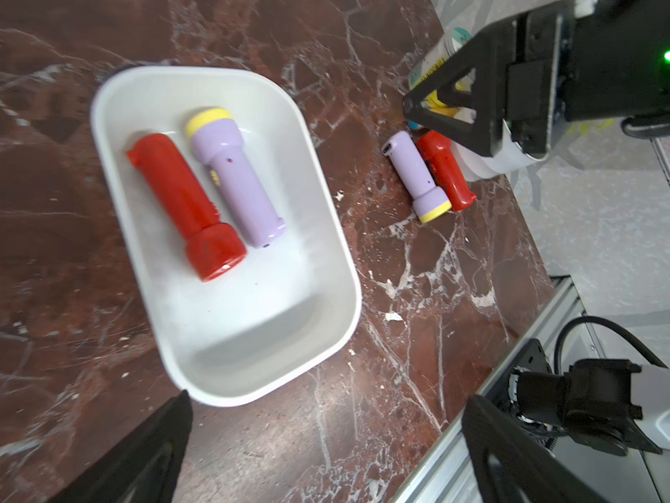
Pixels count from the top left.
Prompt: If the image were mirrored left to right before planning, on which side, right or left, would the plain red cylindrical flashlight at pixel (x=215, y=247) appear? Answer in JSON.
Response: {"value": "right"}

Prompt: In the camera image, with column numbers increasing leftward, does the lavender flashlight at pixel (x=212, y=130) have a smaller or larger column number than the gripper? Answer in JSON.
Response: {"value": "larger"}

